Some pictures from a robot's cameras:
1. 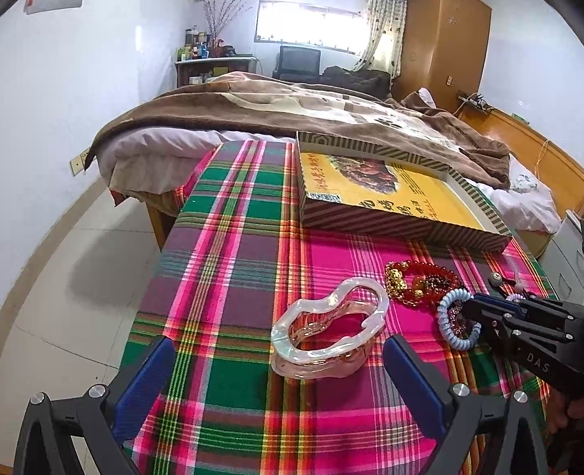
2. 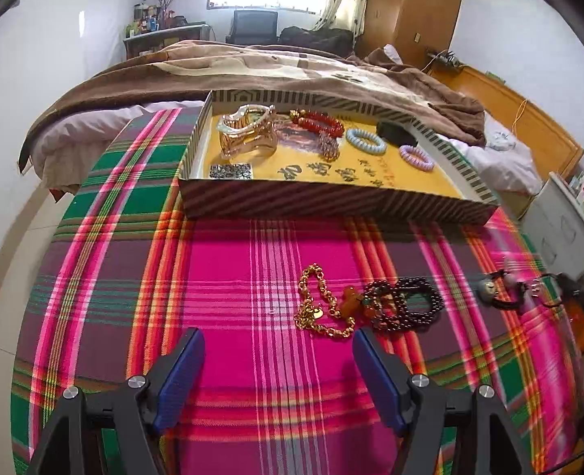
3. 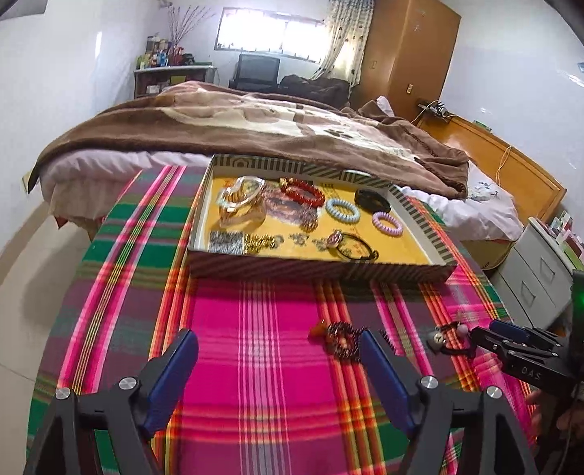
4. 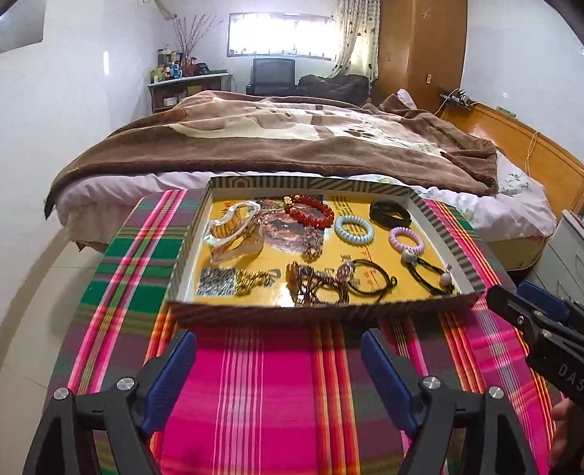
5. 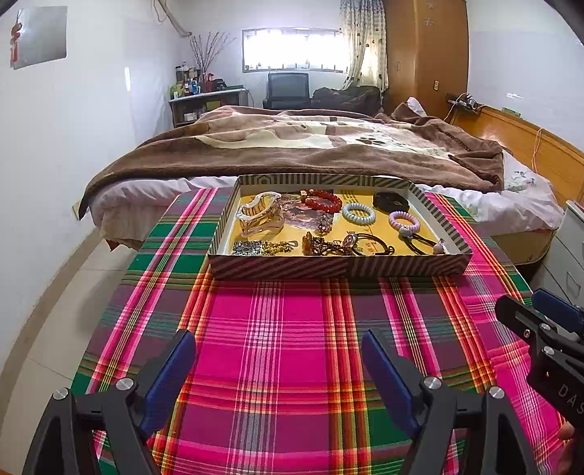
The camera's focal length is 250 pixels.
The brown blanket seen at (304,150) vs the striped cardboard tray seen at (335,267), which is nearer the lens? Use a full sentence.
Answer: In the comparison between the brown blanket seen at (304,150) and the striped cardboard tray seen at (335,267), the closer to the camera is the striped cardboard tray.
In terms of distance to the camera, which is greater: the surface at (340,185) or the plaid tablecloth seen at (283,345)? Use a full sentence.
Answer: From the camera's viewpoint, the farther of the surface at (340,185) and the plaid tablecloth seen at (283,345) is the surface at (340,185).
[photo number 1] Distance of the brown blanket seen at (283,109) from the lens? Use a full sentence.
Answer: The camera is separated from the brown blanket seen at (283,109) by 81.5 cm.
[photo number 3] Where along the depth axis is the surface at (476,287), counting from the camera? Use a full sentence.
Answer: From where the picture was taken, the surface at (476,287) is about 31.1 cm away.
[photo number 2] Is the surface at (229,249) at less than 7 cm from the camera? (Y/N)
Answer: N
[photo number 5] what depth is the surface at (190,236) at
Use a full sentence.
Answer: The camera's distance to the surface at (190,236) comes out to 34.1 cm.
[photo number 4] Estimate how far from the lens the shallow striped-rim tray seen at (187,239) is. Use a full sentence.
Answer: In camera coordinates, the shallow striped-rim tray seen at (187,239) has a depth of 24.5 cm.
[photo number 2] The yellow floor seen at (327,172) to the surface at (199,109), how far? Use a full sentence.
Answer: From the yellow floor seen at (327,172) to the surface at (199,109) it is 23.3 cm.
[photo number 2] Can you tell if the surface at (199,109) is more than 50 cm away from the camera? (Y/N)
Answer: N
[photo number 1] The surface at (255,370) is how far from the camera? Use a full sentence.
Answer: Measured from the camera, the surface at (255,370) is 14.1 cm away.
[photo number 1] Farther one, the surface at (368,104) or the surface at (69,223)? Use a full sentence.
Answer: Out of the surface at (368,104) and the surface at (69,223), the one further from the camera is the surface at (368,104).
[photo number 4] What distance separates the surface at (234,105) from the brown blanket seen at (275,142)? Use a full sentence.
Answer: The real-world distance between the surface at (234,105) and the brown blanket seen at (275,142) is approximately 49.4 cm.
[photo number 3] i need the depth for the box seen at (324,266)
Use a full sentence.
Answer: The box seen at (324,266) has a depth from the camera of 23.1 cm.
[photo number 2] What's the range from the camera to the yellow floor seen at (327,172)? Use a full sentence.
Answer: The camera is separated from the yellow floor seen at (327,172) by 23.2 cm.
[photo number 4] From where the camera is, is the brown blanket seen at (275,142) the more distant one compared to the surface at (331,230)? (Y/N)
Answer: Y
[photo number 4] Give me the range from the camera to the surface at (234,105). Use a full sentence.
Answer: The surface at (234,105) appears at a camera distance of 103.8 cm.
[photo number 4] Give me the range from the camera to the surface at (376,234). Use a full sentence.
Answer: As far as I can tell, the surface at (376,234) is 32.2 cm from the camera.
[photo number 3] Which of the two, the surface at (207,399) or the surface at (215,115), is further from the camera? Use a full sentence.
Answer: Comparing the surface at (215,115) and the surface at (207,399), the more distant object is the surface at (215,115).
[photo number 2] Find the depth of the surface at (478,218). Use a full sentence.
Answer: From where the picture was taken, the surface at (478,218) is about 22.5 cm away.
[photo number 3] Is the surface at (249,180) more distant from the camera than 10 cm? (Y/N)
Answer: Y
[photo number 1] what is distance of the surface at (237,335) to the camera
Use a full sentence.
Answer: The camera sees the surface at (237,335) at a depth of 15.8 cm.
